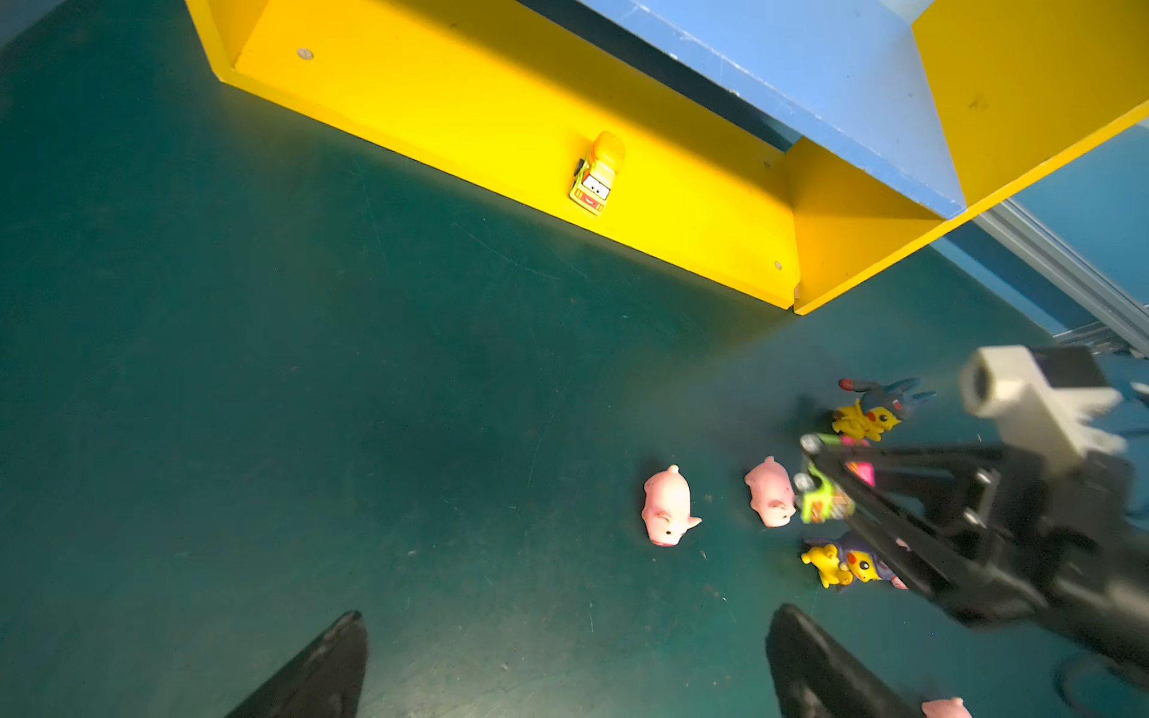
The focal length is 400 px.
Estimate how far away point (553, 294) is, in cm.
30.2
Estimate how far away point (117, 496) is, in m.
0.18
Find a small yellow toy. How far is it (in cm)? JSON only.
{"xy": [596, 170], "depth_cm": 29.8}
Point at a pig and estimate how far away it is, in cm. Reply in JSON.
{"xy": [668, 517], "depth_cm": 25.9}
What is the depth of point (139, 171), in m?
0.23
